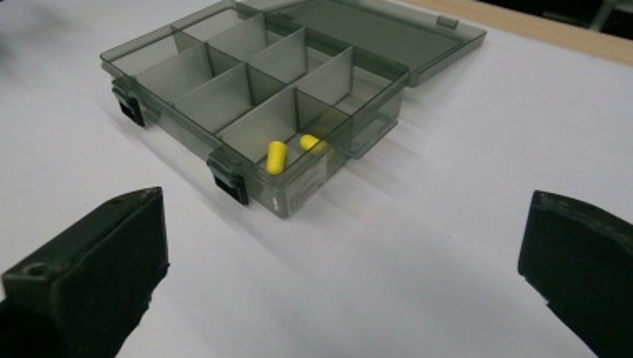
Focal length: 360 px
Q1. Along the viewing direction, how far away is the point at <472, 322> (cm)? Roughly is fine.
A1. 17 centimetres

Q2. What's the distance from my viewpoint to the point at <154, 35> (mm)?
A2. 292 millimetres

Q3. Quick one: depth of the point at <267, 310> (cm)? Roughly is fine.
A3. 18 centimetres

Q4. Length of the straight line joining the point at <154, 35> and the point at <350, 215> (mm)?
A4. 222 millimetres

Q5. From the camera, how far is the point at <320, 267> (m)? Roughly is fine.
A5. 0.19 metres

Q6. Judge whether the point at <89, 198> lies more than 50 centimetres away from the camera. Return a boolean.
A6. False

